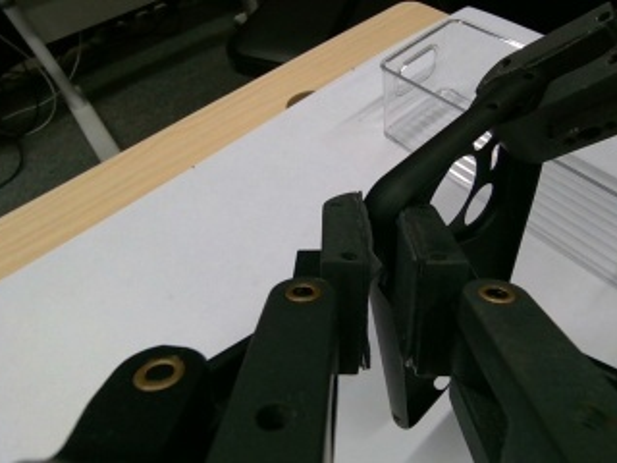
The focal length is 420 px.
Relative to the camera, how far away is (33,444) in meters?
0.28

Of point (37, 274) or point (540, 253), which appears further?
point (37, 274)

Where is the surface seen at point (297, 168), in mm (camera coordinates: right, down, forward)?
(-9, -57, 382)

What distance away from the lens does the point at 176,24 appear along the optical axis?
1.89 m

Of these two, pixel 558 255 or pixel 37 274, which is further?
pixel 37 274

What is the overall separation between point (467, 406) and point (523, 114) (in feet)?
0.28

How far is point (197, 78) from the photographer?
5.382 ft

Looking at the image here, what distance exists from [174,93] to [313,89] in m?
1.27

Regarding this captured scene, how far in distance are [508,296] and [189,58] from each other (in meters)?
1.87

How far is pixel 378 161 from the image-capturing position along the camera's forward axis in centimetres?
37.3

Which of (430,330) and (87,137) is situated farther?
(87,137)

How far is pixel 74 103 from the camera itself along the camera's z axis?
1531 millimetres

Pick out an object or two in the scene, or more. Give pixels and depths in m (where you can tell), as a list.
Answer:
- case [517,218]: 0.143 m
- clear bin [616,193]

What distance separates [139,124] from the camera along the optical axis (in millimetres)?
1518

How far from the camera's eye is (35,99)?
166.6cm

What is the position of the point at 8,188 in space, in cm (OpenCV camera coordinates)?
(-93.7, -13.6, 140.3)

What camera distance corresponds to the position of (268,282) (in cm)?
31.8
